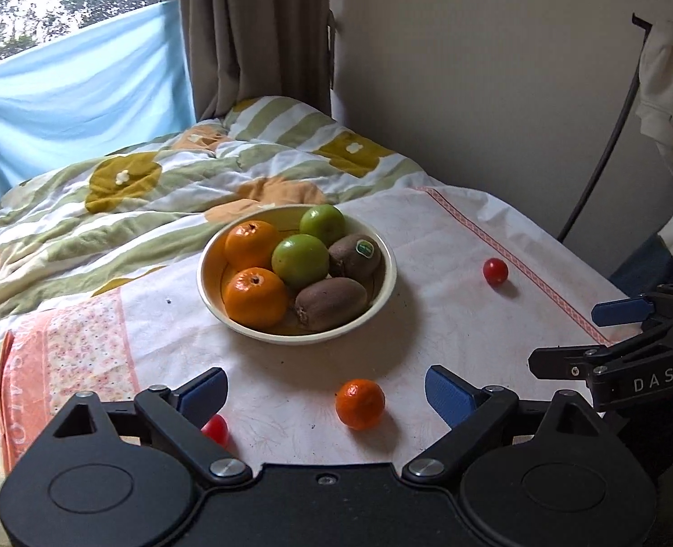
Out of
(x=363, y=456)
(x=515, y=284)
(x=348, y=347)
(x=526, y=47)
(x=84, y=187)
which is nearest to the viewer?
(x=363, y=456)

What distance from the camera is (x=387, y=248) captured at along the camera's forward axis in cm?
35.3

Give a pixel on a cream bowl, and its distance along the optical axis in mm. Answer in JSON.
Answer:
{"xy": [380, 306], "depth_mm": 292}

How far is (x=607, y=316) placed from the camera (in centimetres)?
18.6

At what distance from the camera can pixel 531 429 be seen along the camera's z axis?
82mm

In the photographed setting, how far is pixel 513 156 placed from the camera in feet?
2.72

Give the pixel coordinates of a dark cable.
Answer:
[603, 161]

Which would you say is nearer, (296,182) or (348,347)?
(348,347)

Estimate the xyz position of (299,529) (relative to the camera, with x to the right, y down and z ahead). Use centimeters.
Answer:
(-0.6, 4.2, 4.4)

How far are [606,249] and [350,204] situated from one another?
71.3cm

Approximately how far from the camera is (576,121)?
0.62m

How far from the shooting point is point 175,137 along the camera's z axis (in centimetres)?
109.9

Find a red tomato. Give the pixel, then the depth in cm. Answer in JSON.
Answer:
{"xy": [495, 271], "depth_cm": 36.0}

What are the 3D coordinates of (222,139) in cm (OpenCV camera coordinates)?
(-40.2, -48.3, 108.6)

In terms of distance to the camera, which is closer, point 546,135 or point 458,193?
point 458,193

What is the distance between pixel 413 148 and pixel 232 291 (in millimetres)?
1061

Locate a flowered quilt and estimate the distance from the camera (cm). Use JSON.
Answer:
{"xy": [151, 180], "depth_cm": 77.9}

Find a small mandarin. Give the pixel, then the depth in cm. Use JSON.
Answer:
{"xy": [360, 404], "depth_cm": 23.1}

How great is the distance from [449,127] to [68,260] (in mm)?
1153

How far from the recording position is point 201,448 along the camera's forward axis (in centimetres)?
6.4

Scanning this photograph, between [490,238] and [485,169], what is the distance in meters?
0.61

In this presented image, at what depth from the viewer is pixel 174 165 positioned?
0.80m
